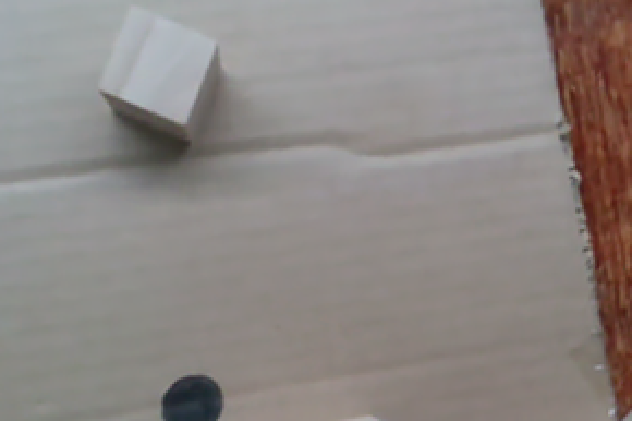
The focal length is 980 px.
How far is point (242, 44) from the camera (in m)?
0.357
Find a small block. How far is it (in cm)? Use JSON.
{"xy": [162, 75], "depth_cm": 32.3}
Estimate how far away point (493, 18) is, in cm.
37.2
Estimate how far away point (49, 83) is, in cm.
34.8
